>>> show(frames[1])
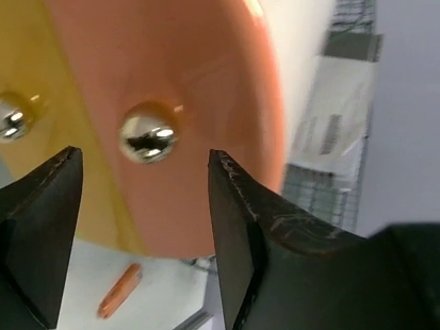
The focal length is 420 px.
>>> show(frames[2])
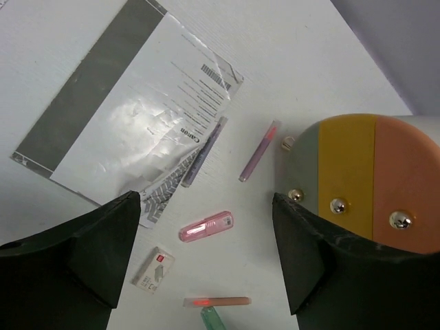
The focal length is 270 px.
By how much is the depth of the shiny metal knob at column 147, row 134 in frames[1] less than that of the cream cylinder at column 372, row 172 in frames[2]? 16.4 cm
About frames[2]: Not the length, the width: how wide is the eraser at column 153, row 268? 3.6 cm
